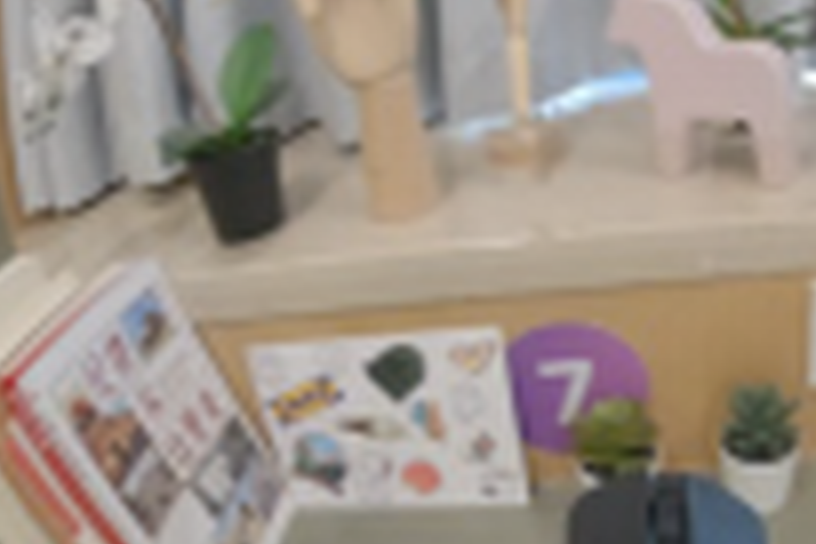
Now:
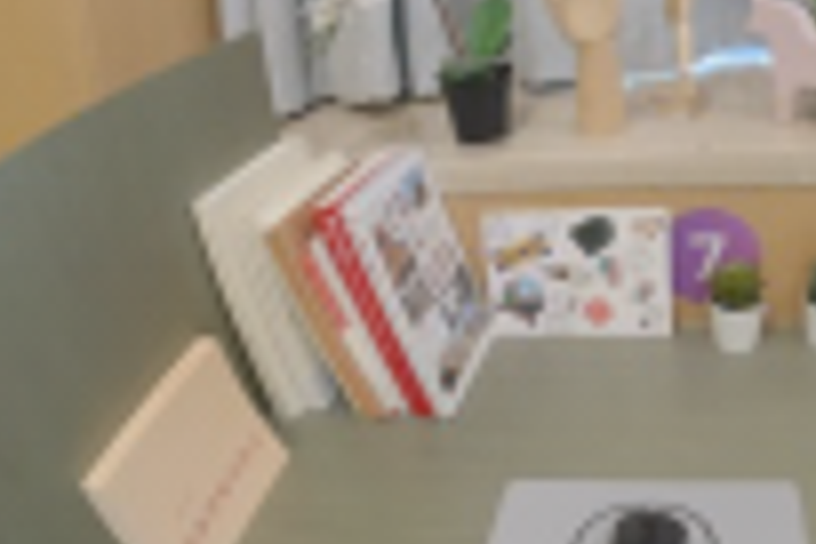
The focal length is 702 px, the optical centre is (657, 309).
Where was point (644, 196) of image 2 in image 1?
[462, 311]
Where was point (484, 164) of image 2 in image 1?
[244, 275]
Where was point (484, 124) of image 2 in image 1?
[253, 213]
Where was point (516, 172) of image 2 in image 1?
[284, 285]
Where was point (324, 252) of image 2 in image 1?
[23, 434]
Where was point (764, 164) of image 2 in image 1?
[641, 248]
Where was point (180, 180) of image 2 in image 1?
out of view
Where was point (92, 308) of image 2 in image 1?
out of view
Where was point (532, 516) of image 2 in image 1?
out of view
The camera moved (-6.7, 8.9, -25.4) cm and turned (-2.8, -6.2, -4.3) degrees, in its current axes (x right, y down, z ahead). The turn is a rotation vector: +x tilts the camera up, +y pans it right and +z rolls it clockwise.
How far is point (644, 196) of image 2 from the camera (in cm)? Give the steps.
In image 1: (462, 311)
Lens distortion: small
With the camera's turn undone = (462, 311) rotated by (2.8, 6.2, 4.3) degrees = (543, 266)
Parallax in x = 543 - 644 = -101 px
Pixels from centre = 543 - 657 = -114 px
Depth = (focal length * move right - pixels from centre * move ahead) / parallax = (702 * (-6.7) - (-114) * (-25.4)) / (-101) = (-4703.4 - 2895.6) / (-101) = -7599 / (-101) = 75.2 cm
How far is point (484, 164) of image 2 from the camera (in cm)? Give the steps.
In image 1: (244, 275)
Lens distortion: too large to triangulate
Estimated depth: about 73.1 cm
